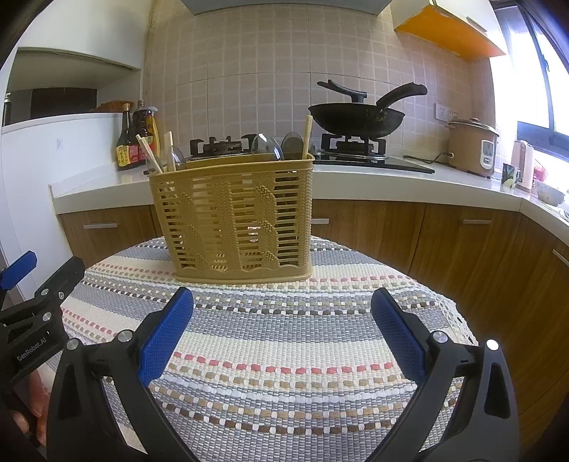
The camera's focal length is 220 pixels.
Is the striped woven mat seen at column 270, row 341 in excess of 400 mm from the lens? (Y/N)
N.

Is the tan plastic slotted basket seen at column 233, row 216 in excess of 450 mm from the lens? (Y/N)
N.

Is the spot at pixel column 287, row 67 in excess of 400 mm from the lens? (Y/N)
Y.

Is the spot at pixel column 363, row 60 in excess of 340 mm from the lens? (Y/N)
Y.

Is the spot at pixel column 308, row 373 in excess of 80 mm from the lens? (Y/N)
Y.

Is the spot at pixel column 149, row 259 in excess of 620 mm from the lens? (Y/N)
N.

